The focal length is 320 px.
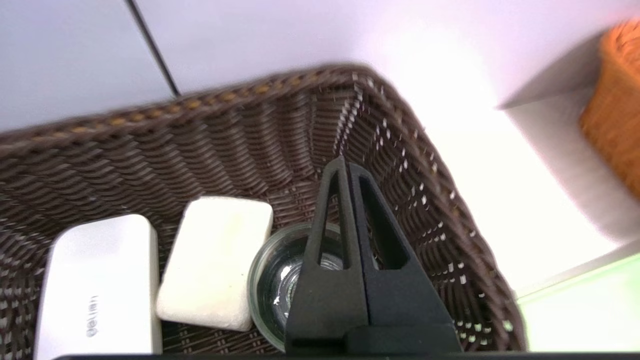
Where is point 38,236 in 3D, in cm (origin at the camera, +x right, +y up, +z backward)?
(-19.2, -3.7, -21.8)

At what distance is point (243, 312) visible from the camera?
196 millimetres

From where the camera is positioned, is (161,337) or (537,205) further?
(537,205)

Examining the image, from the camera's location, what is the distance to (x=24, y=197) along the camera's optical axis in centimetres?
19.2

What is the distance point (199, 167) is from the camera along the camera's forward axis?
0.221 metres

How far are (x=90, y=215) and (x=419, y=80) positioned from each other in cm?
25.9

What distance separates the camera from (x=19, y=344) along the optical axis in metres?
0.198

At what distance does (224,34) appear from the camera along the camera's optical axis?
16.6 centimetres

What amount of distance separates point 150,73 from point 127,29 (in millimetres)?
26

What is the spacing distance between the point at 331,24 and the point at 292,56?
2.9 cm

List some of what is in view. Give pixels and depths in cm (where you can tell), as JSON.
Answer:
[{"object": "flat white case", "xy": [97, 287], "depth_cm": 19.5}, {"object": "clear glass cup", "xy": [278, 284]}, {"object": "small white bar", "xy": [214, 262], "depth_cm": 20.8}]

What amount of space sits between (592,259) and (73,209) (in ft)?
1.289

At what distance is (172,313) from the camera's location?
0.194 m

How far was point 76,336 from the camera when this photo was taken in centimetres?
18.2

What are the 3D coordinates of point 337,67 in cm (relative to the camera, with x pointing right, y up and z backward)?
(1.1, 7.2, -20.2)

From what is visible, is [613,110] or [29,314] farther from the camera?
[613,110]

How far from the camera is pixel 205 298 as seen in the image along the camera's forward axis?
0.197 meters

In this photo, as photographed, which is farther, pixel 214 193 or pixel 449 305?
pixel 214 193
